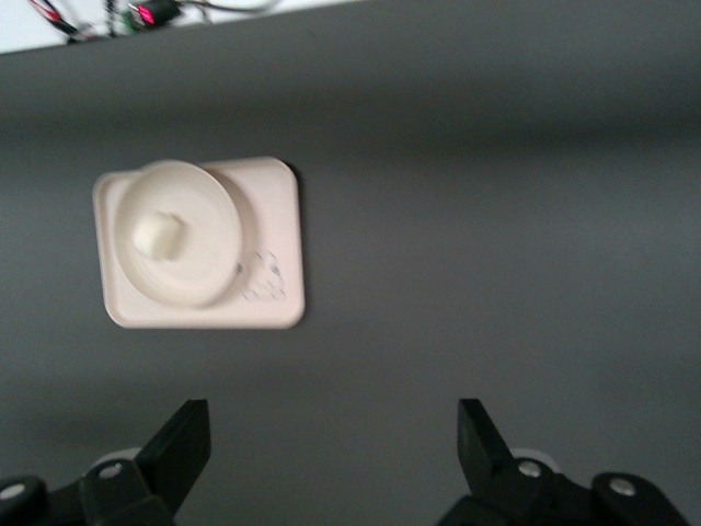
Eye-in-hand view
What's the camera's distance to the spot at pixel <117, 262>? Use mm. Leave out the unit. 626
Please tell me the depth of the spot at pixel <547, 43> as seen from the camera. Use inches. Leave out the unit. 19.1
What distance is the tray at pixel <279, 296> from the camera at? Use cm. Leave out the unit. 57.6
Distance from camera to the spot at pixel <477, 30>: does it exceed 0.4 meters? yes
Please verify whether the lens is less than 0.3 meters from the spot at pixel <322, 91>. no
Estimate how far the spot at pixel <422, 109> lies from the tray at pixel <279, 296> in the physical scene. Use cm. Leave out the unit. 30.3
